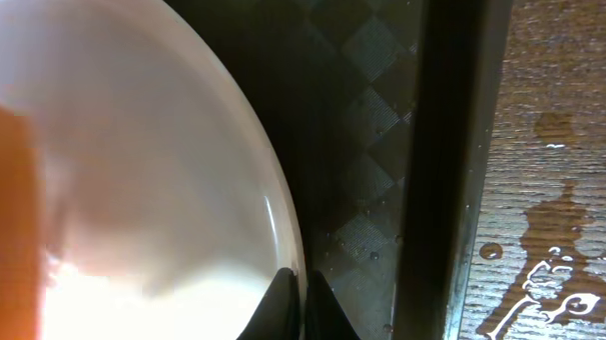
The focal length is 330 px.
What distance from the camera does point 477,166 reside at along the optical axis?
0.293 feet

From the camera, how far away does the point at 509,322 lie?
9.7 centimetres

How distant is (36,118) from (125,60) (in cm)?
4.3

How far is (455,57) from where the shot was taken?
0.084 m

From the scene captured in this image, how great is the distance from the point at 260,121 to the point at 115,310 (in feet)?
0.302

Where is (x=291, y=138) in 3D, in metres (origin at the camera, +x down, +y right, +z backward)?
(-0.009, -0.003, -0.096)

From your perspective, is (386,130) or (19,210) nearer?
(386,130)

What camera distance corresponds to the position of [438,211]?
3.65 inches

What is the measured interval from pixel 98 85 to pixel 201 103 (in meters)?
0.038

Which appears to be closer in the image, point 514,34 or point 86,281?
point 514,34

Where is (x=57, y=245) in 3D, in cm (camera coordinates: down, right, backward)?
(2.9, -9.3, -12.1)

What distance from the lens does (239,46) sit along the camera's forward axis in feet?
0.305

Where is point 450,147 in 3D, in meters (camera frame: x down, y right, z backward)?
(-0.006, 0.040, -0.089)

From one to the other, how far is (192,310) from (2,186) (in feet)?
0.276

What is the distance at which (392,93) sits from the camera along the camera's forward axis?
89 mm

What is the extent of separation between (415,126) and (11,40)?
132 mm

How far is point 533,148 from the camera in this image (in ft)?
0.286

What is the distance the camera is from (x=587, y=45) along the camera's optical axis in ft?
0.266

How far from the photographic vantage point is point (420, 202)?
0.093m

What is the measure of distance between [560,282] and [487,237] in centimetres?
2.4
